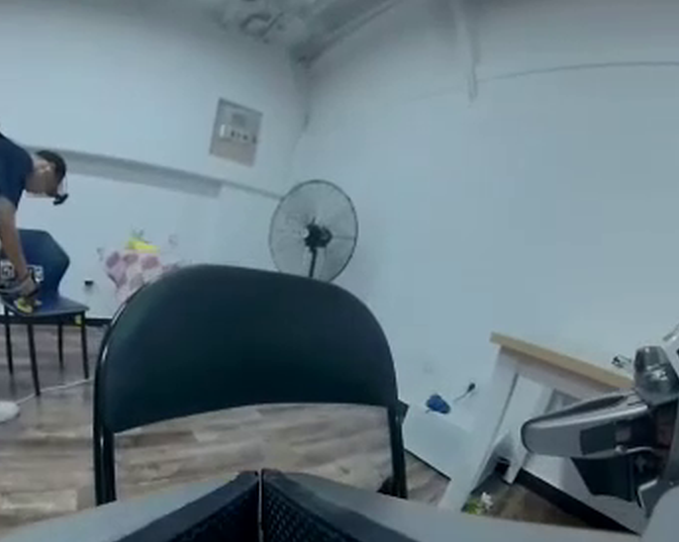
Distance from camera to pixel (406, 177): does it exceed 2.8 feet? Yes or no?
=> yes
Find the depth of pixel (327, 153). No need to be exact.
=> The depth is 9 feet.
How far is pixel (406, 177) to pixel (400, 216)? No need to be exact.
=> They're about 1 foot apart.
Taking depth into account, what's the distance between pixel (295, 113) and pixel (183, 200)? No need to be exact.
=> About 5 feet.
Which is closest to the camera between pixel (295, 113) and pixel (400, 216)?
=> Pixel (400, 216) is closer.
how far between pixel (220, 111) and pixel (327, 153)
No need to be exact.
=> It comes to 3 feet.
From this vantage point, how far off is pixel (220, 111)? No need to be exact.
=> 8 feet, roughly.
